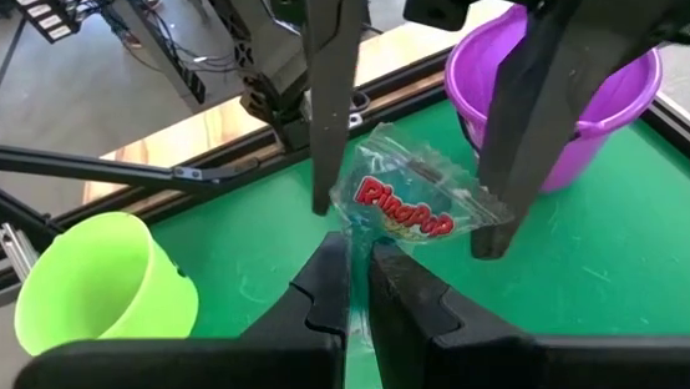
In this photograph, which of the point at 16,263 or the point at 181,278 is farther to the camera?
the point at 16,263

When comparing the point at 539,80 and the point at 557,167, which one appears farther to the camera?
the point at 557,167

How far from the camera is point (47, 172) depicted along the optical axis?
16.93 inches

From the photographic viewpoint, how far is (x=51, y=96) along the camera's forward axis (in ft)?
7.871

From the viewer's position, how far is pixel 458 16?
13.9cm

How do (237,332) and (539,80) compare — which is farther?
(237,332)

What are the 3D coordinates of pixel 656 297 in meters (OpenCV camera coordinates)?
(0.270, 0.089, 0.360)

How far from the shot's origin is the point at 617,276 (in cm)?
37.6

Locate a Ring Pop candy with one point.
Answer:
[411, 203]

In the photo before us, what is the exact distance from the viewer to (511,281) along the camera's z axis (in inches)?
15.59

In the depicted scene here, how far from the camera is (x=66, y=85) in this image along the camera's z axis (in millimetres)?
2427

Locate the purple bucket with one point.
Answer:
(624, 96)

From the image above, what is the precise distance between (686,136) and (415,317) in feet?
1.613

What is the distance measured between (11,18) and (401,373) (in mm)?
4670

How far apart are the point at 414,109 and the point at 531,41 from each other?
0.434 meters

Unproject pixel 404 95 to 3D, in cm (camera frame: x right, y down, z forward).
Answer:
(7.9, -13.4, 55.0)

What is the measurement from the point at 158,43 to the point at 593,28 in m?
1.579

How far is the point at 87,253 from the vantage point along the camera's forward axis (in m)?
0.424

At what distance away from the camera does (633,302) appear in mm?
362
